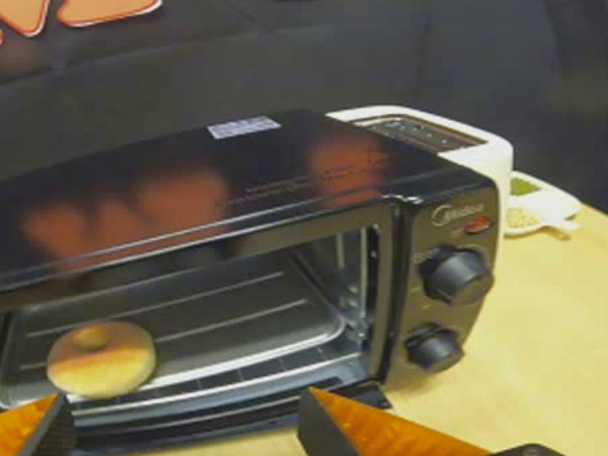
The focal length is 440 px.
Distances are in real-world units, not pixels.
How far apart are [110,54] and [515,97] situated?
2.659 ft

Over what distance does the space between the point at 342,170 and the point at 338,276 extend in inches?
2.94

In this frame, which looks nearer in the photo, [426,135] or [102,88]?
[426,135]

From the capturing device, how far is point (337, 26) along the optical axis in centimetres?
67.6

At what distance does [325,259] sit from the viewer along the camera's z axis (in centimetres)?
28.3

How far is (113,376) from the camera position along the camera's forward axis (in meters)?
0.23

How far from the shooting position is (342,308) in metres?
0.27

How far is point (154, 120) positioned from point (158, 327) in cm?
47.3

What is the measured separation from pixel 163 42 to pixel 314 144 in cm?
44.8

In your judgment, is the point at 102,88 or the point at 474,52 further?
the point at 474,52

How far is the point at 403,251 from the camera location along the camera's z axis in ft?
0.68

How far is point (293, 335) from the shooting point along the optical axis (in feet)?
0.89

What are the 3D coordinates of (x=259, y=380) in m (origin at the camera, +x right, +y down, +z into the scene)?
(-0.023, 0.104, 0.251)

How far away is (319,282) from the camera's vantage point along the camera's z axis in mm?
304

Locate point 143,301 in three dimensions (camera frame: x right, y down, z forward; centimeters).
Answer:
(-12.3, 6.6, 32.3)

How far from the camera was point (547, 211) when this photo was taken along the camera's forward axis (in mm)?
519

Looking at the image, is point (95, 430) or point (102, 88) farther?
point (102, 88)

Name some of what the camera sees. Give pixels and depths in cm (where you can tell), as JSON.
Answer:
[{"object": "small white dish", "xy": [540, 211], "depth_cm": 52.0}, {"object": "white appliance", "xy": [449, 136], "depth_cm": 41.4}, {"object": "wire rack", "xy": [239, 319]}, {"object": "wooden table", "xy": [605, 353]}, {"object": "black toaster oven", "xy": [253, 190], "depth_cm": 22.7}]
